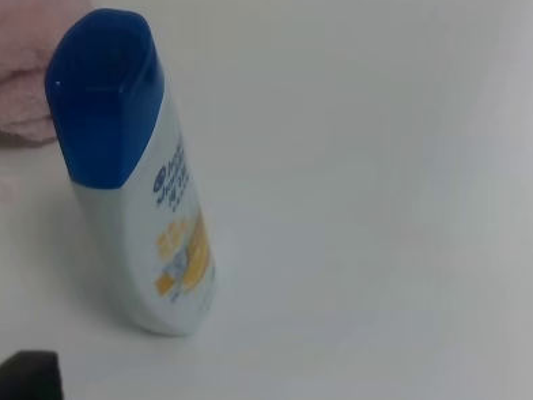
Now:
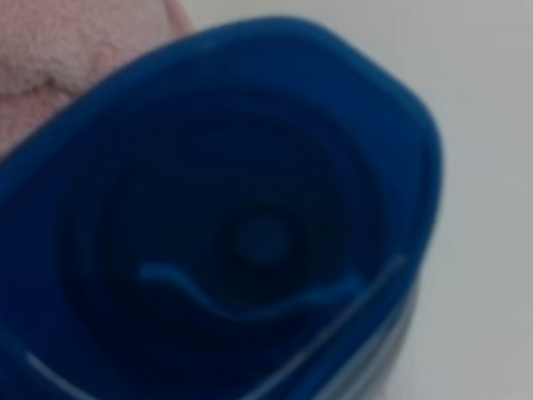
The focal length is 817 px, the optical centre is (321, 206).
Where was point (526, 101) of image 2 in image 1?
[308, 50]
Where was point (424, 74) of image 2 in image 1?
[253, 47]
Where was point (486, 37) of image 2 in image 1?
[284, 24]
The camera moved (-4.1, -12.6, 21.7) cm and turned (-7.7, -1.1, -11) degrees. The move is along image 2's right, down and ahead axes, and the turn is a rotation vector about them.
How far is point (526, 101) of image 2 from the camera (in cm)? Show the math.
In image 1: (308, 50)
Lens distortion: small
Corrected for the turn = (308, 50) rotated by (7.7, 1.1, 11) degrees = (365, -65)
Parallax in y = -65 - 101 = -166 px
Pixels from centre = -65 - 206 = -271 px
Depth = (focal length * move down - pixels from centre * move ahead) / parallax = (817 * (-12.6) - (-271) * 21.7) / (-166) = (-10294.2 - (-5880.7)) / (-166) = -4413.5 / (-166) = 26.6 cm
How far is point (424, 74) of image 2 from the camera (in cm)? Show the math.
In image 1: (253, 47)
Lens distortion: small
Corrected for the turn = (253, 47) rotated by (7.7, 1.1, 11) degrees = (310, -79)
Parallax in y = -79 - 74 = -153 px
Pixels from centre = -79 - 206 = -285 px
Depth = (focal length * move down - pixels from centre * move ahead) / parallax = (817 * (-12.6) - (-285) * 21.7) / (-153) = (-10294.2 - (-6184.5)) / (-153) = -4109.7 / (-153) = 26.9 cm
